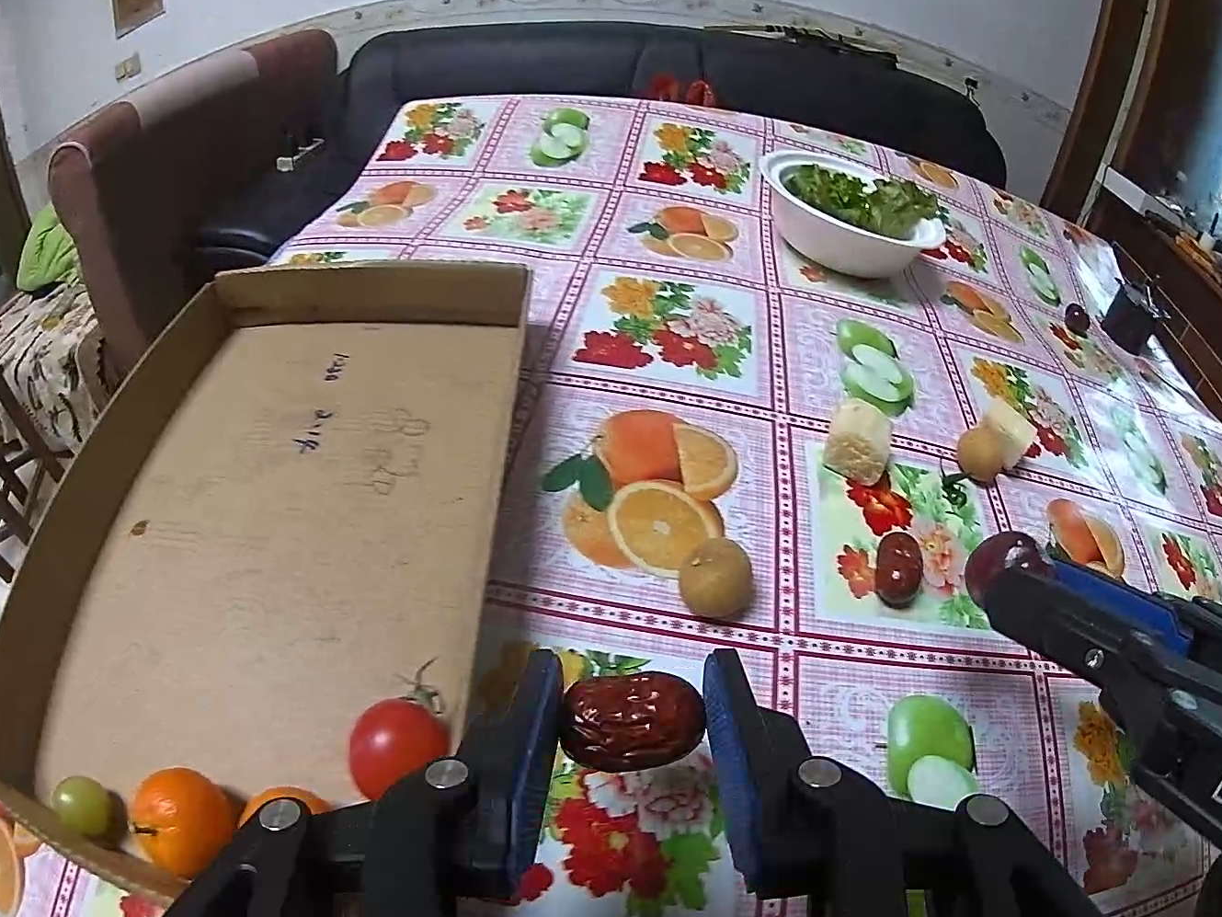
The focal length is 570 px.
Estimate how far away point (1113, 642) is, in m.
0.094
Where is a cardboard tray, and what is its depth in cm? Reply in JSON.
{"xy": [291, 487], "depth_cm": 21.3}
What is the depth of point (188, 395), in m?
0.241
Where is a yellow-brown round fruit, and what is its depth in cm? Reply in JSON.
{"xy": [713, 578], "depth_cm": 19.1}
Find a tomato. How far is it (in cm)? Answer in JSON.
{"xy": [397, 747], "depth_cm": 13.5}
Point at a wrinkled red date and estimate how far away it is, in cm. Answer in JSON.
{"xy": [629, 719], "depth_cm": 12.0}
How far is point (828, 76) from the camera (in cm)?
105.7
